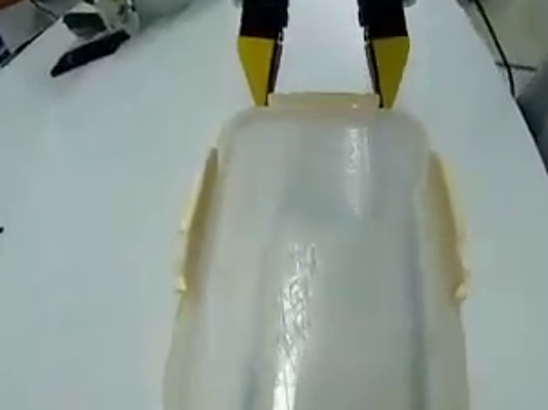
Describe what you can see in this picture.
A translucent plastic container with cream-coloured clips sits on a white surface, with two black and yellow gripper fingers at its far edge.
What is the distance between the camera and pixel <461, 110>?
~36.2 cm
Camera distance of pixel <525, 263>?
~24.0 cm
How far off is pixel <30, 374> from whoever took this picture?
~25.5 cm
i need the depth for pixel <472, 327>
~21.8 cm
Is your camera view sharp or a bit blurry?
A bit blurry
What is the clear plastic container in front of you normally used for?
Storing things, such as food
